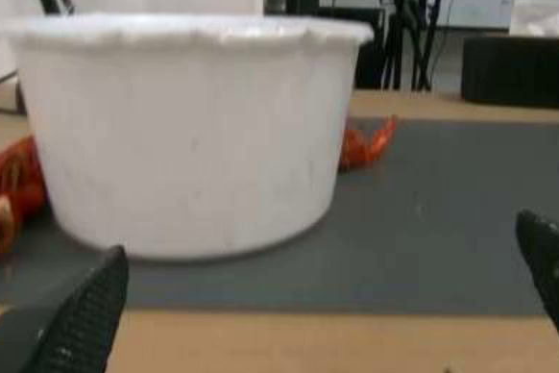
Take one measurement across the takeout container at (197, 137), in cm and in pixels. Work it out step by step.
Real size ≈ 17.1 cm
Endpoints: (35, 134), (341, 140)
Size in the image = √((341 − 35)² + (140 − 134)²) = 306 px
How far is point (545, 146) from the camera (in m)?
0.487
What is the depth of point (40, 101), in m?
0.236
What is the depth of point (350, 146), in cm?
39.3
